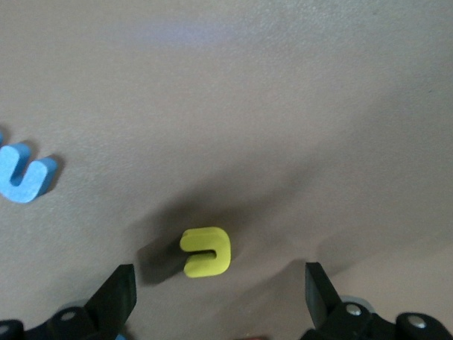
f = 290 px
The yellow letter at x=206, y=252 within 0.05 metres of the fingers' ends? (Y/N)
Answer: Y
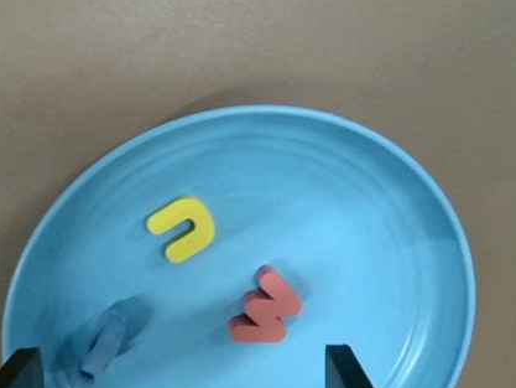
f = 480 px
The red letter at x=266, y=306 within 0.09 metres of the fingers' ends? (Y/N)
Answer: Y
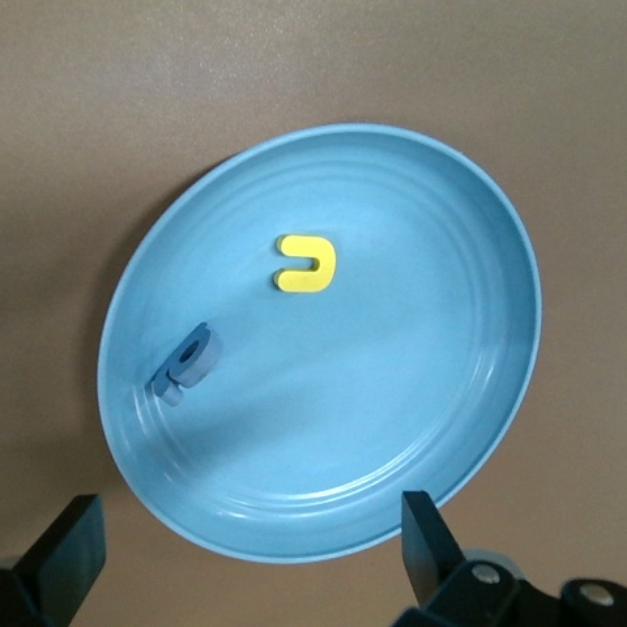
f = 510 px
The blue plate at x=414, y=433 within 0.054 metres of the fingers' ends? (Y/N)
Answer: N
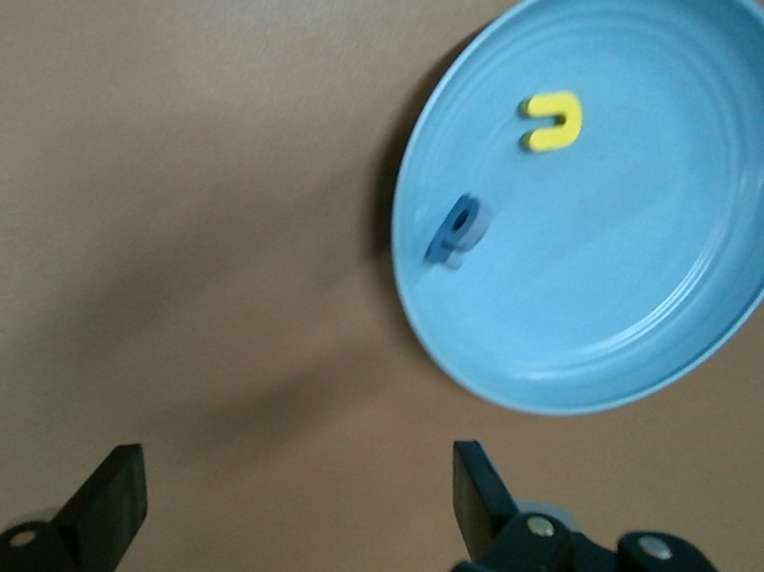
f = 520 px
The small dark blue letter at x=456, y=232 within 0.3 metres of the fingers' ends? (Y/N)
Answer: Y
